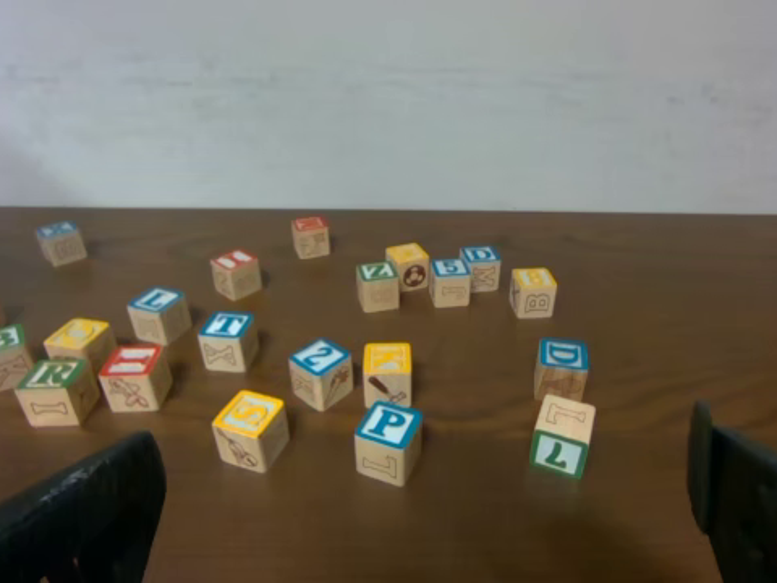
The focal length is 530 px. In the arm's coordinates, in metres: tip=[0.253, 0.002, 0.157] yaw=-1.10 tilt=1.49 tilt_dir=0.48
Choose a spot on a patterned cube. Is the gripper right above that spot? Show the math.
Patterned cube: at (319, 365)
Going straight down, the gripper lands: below the picture
Gap right in the picture ≈ -0.067 m
Gap up in the picture ≈ 0.201 m
Picture right, in the arm's axes = (cos(yaw), sin(yaw)) = (cos(-1.10), sin(-1.10)) = (0.454, -0.891)
Picture up, in the arm's axes = (-sin(yaw), cos(yaw)) = (0.891, 0.454)
Move = gap right * picture right + gap up * picture up = -0.067 * (0.454, -0.891) + 0.201 * (0.891, 0.454) = (0.149, 0.151) m
Goal = tip + move = (0.253, 0.002) + (0.149, 0.151) = (0.402, 0.153) m
Distance to move = sqrt(0.149^2 + 0.151^2) = 0.212 m
Lined up (within 0.02 m)? 0.212 >= 0.02, so no
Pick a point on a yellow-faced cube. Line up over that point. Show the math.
Yellow-faced cube: at (531, 290)
Going straight down, the gripper lands: below the picture
Gap right in the picture ≈ 0.085 m
Gap up in the picture ≈ 0.307 m
Picture right, in the arm's axes = (cos(yaw), sin(yaw)) = (cos(-1.10), sin(-1.10)) = (0.454, -0.891)
Picture up, in the arm's axes = (-sin(yaw), cos(yaw)) = (0.891, 0.454)
Move = gap right * picture right + gap up * picture up = 0.085 * (0.454, -0.891) + 0.307 * (0.891, 0.454) = (0.312, 0.064) m
Goal = tip + move = (0.253, 0.002) + (0.312, 0.064) = (0.565, 0.066) m
Distance to move = sqrt(0.312^2 + 0.064^2) = 0.318 m
Lined up already (within 0.02 m)? 0.318 >= 0.02, so no
